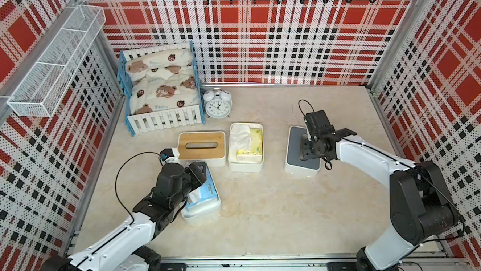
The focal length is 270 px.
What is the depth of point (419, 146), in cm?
98.0
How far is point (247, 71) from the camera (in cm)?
125.5
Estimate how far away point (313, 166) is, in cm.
92.7
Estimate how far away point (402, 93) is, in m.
1.072
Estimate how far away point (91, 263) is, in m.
0.450
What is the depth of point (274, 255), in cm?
81.1
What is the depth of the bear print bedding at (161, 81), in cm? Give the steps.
True span ≈ 24.0 cm
Edge pixels: (156, 53), (166, 109)
Span in pixels = √((166 - 156)² + (109 - 53)²) = 57 px
Depth = focal length × true span / span in pixels = 270 × 24.0 / 57 = 113.7 cm
